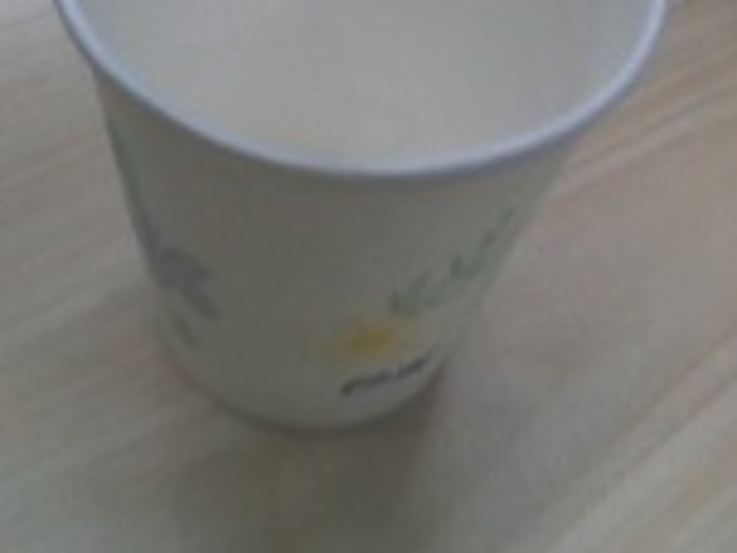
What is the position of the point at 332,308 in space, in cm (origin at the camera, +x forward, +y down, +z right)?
(13.1, 0.4, -0.5)

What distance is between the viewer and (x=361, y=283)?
0.408 ft

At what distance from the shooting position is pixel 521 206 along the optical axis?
122 mm

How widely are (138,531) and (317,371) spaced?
0.128ft

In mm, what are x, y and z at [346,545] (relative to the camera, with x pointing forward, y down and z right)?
(165, 40, -4)

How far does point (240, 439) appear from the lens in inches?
6.76

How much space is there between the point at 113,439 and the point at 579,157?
4.19 inches

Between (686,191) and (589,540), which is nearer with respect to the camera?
(589,540)

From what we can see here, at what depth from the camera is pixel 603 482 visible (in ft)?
0.581

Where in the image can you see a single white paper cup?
[356,84]

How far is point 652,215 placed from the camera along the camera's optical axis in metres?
0.208

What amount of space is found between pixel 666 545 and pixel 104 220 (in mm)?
108

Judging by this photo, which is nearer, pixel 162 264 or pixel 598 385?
pixel 162 264

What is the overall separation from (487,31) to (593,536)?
0.261 feet

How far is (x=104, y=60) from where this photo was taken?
0.100 metres

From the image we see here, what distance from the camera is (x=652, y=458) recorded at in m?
0.181

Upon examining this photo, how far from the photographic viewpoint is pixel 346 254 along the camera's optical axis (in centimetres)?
11.7
